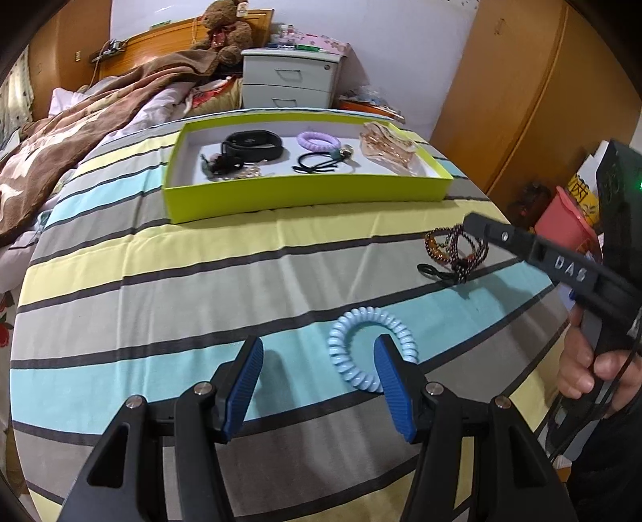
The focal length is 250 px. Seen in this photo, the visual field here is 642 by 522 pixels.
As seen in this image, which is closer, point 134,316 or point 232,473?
point 232,473

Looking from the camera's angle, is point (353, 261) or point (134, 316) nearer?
point (134, 316)

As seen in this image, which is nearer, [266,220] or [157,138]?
[266,220]

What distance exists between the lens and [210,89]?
71.4 cm

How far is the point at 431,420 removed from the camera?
6.2 cm

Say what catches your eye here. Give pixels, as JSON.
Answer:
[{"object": "yellow box", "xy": [582, 192]}]

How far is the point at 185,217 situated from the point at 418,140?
39.4 cm

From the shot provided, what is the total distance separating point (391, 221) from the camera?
0.687 ft

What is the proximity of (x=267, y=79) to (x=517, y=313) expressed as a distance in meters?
1.101

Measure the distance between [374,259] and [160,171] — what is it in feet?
0.769

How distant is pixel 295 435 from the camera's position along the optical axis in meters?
0.104

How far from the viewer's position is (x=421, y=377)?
8.3 cm

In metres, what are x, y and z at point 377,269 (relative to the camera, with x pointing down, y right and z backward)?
(-0.005, 0.043, -0.175)

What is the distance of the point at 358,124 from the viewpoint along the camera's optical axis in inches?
11.46

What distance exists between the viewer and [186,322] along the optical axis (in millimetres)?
129

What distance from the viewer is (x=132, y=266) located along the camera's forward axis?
0.462 feet

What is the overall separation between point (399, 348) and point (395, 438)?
0.055 metres

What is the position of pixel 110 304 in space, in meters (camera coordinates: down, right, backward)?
(0.019, -0.139, -0.122)
